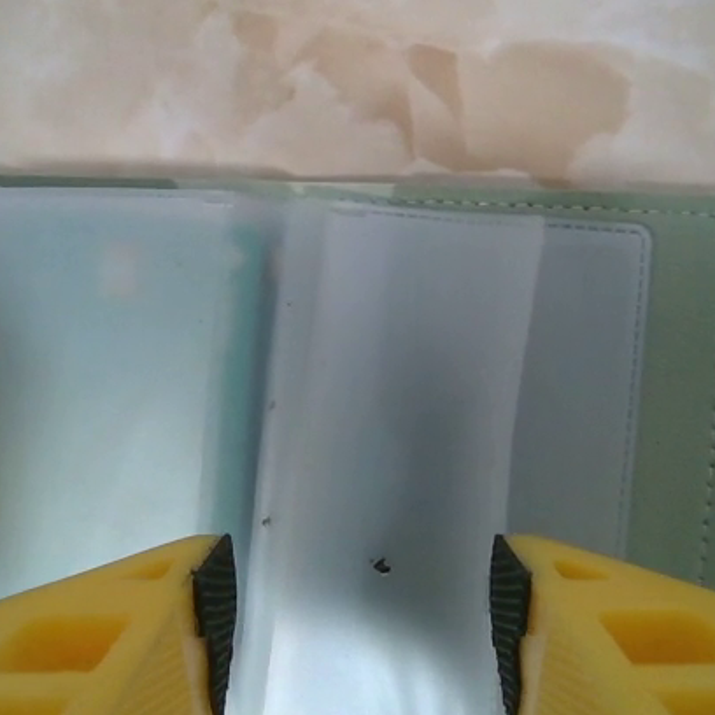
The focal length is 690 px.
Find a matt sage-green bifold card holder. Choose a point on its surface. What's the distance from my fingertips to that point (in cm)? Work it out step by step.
Where the fingertips would meet: pixel (364, 569), depth ≈ 9.3 cm
Matt sage-green bifold card holder: pixel (337, 375), depth ≈ 12.1 cm
Ahead = object depth - fingertip depth = 12.1 - 9.3 = 2.8 cm
Right of the fingertips ≈ -0.5 cm
Down from the fingertips ≈ -2.4 cm
Straight-line distance = sqrt(ahead^2 + right^2 + down^2) = sqrt(2.8^2 + (-0.5)^2 + (-2.4)^2) = 3.7 cm
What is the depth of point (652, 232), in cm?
11.5
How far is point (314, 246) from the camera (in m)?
0.123
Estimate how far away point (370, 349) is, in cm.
11.9
